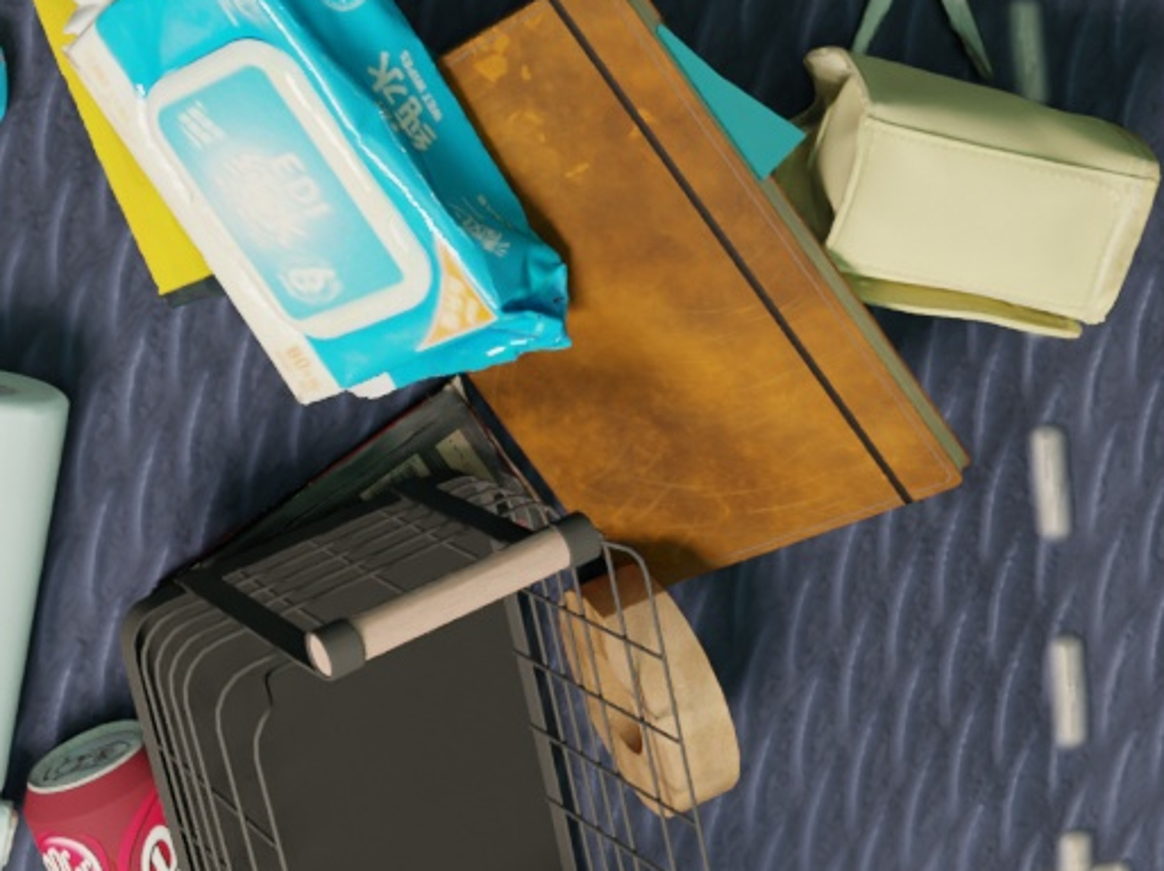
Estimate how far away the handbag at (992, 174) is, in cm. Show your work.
Edge pixels: (790, 159), (1136, 249)
Actual size ≈ 13.8 cm
Size in pixels = √((1136 - 790)² + (249 - 159)²) = 358 px
Focal length ≈ 2080 px
Depth = focal length · actual size / size in pixels = 2080 · 13.8 / 358 = 80.2 cm
